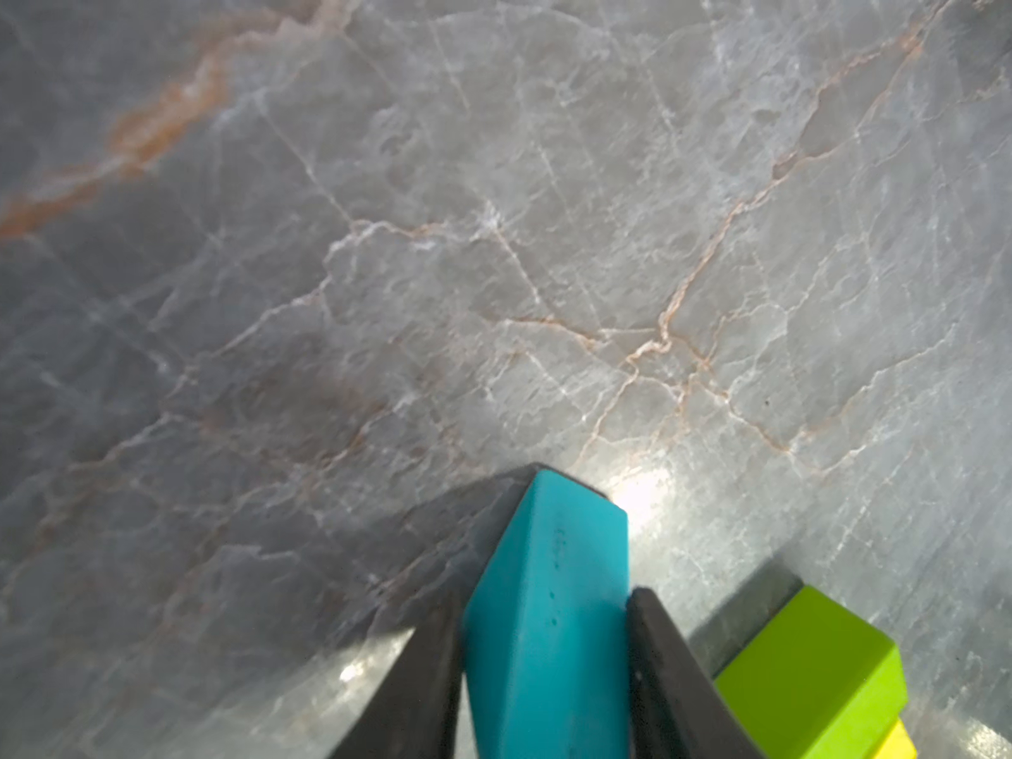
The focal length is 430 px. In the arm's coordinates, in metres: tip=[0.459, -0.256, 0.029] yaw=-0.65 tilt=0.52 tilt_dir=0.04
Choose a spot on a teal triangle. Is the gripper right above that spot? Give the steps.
Teal triangle: pixel (546, 645)
Going straight down, the gripper lands at: (534, 615)
Error right in the picture: about -0.004 m
Error up in the picture: about 0.007 m (as if seen from straight overhead; perspective puts the point's pixel below the landing spot)
Picture right, in the arm's axes = (cos(yaw), sin(yaw)) = (cos(-0.65), sin(-0.65)) = (0.796, -0.605)
Picture up, in the arm's axes = (-sin(yaw), cos(yaw)) = (0.605, 0.796)
Move = error right * picture right + error up * picture up = -0.004 * (0.796, -0.605) + 0.007 * (0.605, 0.796) = (0.001, 0.008) m
New position = tip + move = (0.459, -0.256) + (0.001, 0.008) = (0.460, -0.248) m
Distance to move = sqrt(0.001^2 + 0.008^2) = 0.008 m
Lined up (within 0.02 m)? 0.008 < 0.02, so yes
